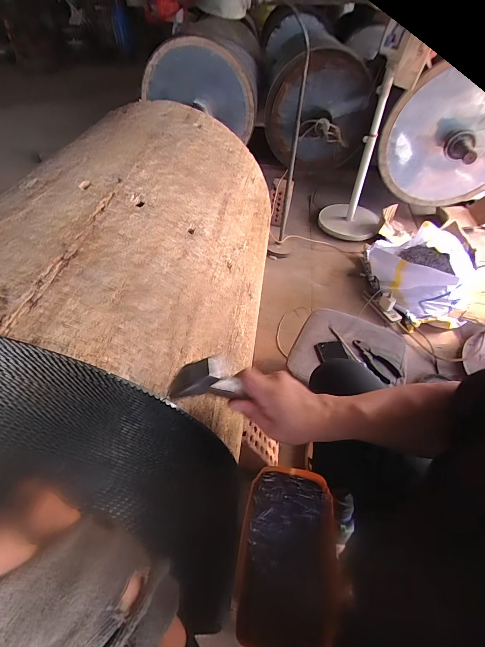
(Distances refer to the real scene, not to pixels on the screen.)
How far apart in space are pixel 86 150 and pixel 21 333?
0.435 m

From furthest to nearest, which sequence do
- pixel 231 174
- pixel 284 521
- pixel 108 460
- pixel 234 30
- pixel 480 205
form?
pixel 480 205 → pixel 234 30 → pixel 231 174 → pixel 284 521 → pixel 108 460

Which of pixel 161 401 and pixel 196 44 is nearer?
pixel 161 401

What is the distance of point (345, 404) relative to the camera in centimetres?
40.9

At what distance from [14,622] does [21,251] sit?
36.1 cm

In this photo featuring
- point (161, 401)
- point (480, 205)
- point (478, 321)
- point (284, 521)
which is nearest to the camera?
point (161, 401)

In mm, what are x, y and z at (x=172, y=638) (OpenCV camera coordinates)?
(-51, 229, 231)

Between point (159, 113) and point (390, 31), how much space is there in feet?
3.278

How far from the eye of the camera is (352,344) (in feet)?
2.937

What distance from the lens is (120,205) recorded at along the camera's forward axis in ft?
1.610

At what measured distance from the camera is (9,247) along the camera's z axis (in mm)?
391

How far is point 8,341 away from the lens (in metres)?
0.308

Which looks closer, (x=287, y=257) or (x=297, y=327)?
(x=297, y=327)

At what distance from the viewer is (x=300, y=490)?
1.607ft

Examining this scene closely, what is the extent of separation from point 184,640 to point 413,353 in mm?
1118

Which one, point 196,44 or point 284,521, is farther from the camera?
point 196,44

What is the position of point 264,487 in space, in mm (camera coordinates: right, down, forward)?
(34, 253, 489)

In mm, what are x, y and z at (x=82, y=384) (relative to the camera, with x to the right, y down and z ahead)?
(-159, 60, 315)

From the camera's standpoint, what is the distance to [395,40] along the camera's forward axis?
1138 mm

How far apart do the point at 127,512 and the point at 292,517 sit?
27.6cm

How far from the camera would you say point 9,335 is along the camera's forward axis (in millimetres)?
319

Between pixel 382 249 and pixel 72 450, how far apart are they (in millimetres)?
1337

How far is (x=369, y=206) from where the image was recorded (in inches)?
66.78
